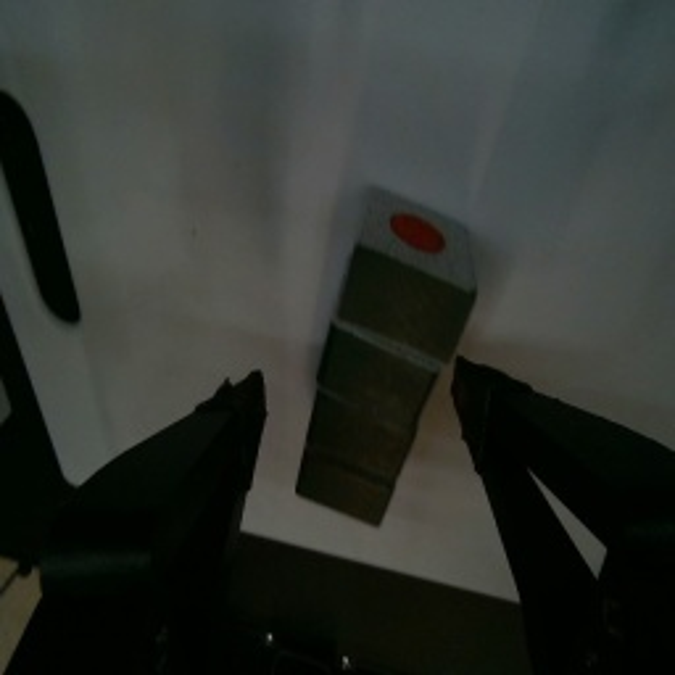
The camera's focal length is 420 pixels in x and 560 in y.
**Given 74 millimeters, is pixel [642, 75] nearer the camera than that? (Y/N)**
N

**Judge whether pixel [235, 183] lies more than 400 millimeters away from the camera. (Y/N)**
N

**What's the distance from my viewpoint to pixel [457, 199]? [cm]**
about 16.1 centimeters

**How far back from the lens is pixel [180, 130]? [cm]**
about 17.2 centimeters

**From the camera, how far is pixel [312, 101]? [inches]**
about 6.1 inches

